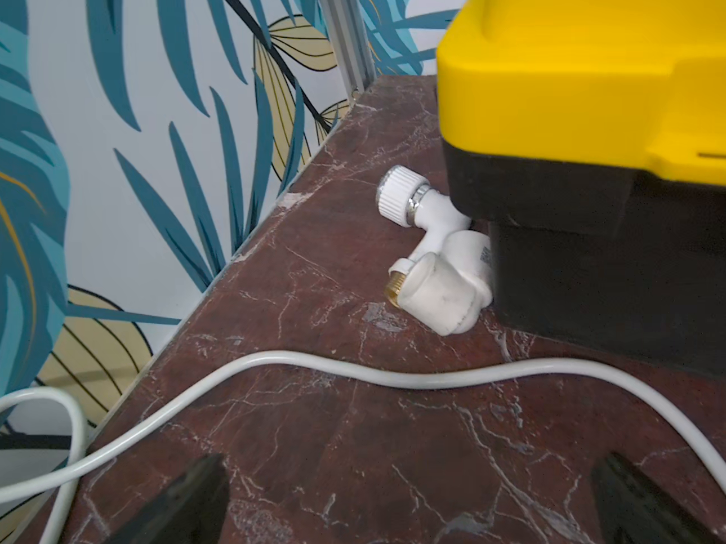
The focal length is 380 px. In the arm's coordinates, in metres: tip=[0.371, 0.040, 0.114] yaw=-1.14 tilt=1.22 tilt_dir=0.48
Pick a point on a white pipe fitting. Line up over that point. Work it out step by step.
White pipe fitting: at (439, 262)
Where the gripper would land: (435, 539)
Offset right in the image ≈ 0.012 m
Offset up in the image ≈ 0.107 m
Image right, in the arm's axes = (cos(yaw), sin(yaw)) = (cos(-1.14), sin(-1.14)) = (0.418, -0.909)
Image up, in the arm's axes = (-sin(yaw), cos(yaw)) = (0.909, 0.418)
Move = offset right × image right + offset up × image up = 0.012 × (0.418, -0.909) + 0.107 × (0.909, 0.418) = (0.102, 0.034) m
Target = tip + move = (0.371, 0.040) + (0.102, 0.034) = (0.473, 0.074) m
Distance to move = √(0.102² + 0.034²) = 0.108 m
Already lined up (within 0.02 m)? 0.108 ≥ 0.02, so no
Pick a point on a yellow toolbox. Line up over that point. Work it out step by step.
Yellow toolbox: at (688, 64)
Where the gripper would land: (435, 539)
Offset right in the image ≈ 0.072 m
Offset up in the image ≈ 0.059 m
Image right, in the arm's axes = (cos(yaw), sin(yaw)) = (cos(-1.14), sin(-1.14)) = (0.418, -0.909)
Image up, in the arm's axes = (-sin(yaw), cos(yaw)) = (0.909, 0.418)
Move = offset right × image right + offset up × image up = 0.072 × (0.418, -0.909) + 0.059 × (0.909, 0.418) = (0.084, -0.041) m
Target = tip + move = (0.371, 0.040) + (0.084, -0.041) = (0.455, -0.001) m
Distance to move = √(0.084² + (-0.041)²) = 0.093 m
Already lined up (within 0.02 m)? 0.093 ≥ 0.02, so no
